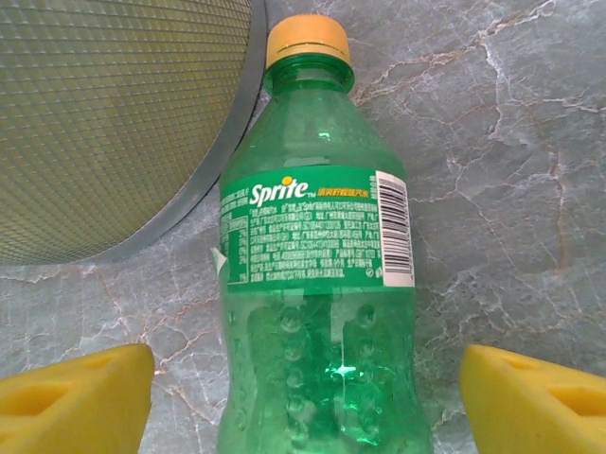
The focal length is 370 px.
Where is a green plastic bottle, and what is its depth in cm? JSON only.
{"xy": [316, 276], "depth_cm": 9.1}
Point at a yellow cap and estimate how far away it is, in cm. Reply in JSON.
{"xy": [304, 33], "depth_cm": 12.3}
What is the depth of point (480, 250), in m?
0.13
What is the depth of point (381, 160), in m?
0.10
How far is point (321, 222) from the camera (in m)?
0.09
